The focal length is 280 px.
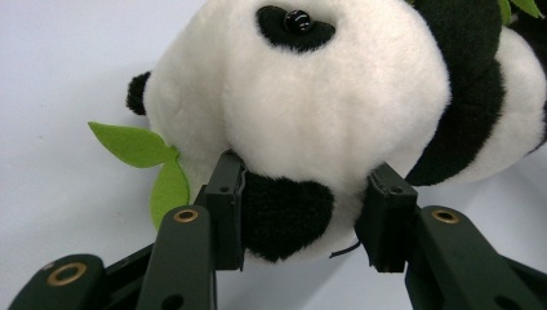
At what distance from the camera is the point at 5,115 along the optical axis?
0.144 meters

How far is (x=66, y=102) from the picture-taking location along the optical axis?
6.27 inches

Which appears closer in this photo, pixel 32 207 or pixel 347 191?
pixel 347 191

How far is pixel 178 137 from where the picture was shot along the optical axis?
124 mm

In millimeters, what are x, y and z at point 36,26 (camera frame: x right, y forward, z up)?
(-153, 179, 83)

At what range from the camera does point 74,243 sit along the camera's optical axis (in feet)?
0.410

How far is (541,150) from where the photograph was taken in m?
0.343

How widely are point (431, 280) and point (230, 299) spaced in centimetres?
10.1

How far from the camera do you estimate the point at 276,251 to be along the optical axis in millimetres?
89

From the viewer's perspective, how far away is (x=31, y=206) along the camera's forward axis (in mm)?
127

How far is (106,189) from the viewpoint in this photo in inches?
5.61

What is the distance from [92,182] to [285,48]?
12.1 centimetres

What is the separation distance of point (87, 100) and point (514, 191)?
372mm

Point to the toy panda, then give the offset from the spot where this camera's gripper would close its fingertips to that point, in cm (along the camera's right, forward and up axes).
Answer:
(310,97), offset (0.3, -1.5, 2.8)

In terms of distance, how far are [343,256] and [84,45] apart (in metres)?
0.216

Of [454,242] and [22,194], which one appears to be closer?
[454,242]

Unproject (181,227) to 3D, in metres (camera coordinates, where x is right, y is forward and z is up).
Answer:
(-0.022, 0.066, -0.017)

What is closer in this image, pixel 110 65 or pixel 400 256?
pixel 400 256
